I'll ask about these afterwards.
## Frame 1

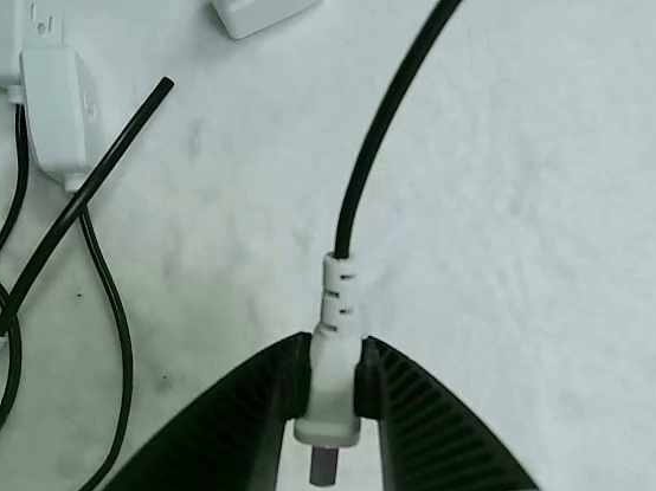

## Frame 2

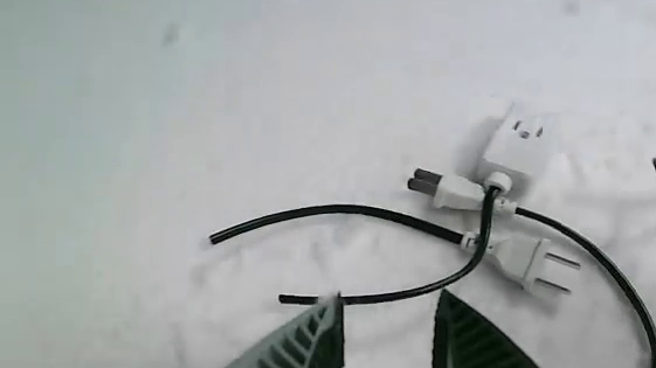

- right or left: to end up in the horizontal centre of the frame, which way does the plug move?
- Left
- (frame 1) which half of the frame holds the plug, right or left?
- Left
